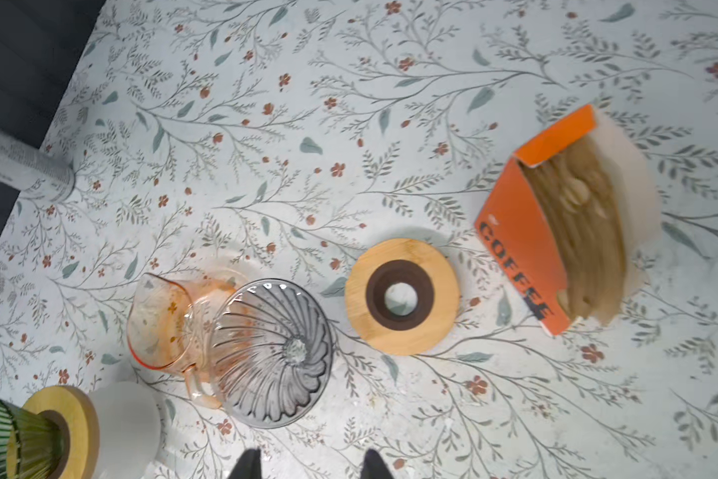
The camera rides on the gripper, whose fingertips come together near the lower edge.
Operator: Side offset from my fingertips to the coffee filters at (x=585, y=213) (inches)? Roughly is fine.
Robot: right by 7 inches
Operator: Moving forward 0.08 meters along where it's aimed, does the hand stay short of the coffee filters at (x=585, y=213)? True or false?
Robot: true
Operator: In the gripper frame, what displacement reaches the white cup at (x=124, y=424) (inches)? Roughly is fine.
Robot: left by 7 inches, down by 7 inches and forward by 7 inches
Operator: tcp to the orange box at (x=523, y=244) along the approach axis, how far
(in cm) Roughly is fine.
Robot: about 16 centimeters
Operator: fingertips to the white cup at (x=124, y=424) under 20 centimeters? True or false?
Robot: false
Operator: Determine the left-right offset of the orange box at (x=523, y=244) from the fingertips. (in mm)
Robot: right by 157 millimeters
